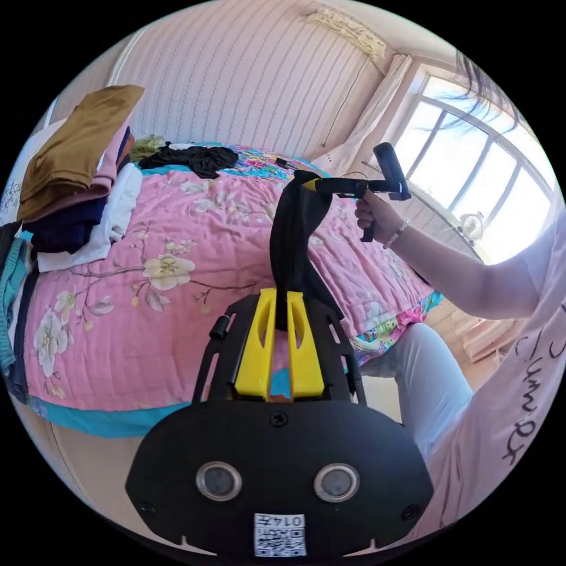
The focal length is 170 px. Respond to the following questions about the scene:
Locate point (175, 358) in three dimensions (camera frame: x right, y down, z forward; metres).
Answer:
(-0.162, 0.104, 0.203)

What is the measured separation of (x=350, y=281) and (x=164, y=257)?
45.8 centimetres

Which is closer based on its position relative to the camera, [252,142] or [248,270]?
[248,270]

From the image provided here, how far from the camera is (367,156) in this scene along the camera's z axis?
63.32 inches

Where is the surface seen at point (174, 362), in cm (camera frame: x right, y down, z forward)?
(-16.3, 10.8, 20.0)

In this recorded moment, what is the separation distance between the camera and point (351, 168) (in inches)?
71.80

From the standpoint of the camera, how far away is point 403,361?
39.9 cm

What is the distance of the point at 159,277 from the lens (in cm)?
25.7

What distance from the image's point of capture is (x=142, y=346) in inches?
7.41

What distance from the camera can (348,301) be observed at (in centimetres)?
38.8

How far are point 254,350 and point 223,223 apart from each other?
1.450 ft

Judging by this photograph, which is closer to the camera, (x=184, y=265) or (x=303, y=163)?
(x=184, y=265)

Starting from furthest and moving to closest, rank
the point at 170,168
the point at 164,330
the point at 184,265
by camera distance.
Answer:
the point at 170,168 → the point at 184,265 → the point at 164,330

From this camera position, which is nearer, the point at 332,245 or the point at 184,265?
the point at 184,265

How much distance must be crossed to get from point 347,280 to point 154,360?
0.46m

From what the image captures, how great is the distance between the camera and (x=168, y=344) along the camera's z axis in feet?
0.69

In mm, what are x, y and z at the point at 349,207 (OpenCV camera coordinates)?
(394, -491, 892)

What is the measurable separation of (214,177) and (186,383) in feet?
2.48

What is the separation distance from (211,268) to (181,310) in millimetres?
105

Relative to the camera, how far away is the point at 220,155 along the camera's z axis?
0.78 m

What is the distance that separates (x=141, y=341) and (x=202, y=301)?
124mm

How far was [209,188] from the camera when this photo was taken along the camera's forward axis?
1.738ft

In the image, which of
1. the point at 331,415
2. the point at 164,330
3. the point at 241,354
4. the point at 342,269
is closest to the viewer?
the point at 331,415
